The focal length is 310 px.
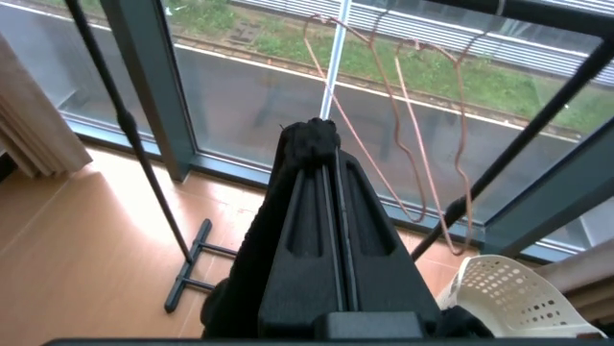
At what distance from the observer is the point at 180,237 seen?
1.105 meters

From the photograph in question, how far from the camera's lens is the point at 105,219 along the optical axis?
136.9cm

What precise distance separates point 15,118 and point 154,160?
1.800 feet

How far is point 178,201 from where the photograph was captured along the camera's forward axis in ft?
4.771

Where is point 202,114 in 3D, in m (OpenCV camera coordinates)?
(-0.455, -0.263, 1.391)

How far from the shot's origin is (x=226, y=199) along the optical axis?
4.877ft

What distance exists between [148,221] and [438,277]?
1.321 m

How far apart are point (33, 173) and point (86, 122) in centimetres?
34.7

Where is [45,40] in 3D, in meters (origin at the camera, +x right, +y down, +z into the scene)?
(-1.062, -0.544, 1.261)

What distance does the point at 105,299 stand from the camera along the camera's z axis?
1180mm

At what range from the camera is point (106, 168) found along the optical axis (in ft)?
5.009

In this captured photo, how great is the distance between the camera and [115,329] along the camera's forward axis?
1125 mm

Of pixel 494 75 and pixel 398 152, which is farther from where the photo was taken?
pixel 398 152

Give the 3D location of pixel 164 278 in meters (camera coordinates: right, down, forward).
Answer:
(-0.565, 0.423, 1.248)

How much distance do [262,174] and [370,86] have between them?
70.8 centimetres

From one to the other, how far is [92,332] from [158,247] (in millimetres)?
362

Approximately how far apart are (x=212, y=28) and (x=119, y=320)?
3.642 feet

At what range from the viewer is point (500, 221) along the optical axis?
4.499 ft

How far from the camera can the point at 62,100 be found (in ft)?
5.028
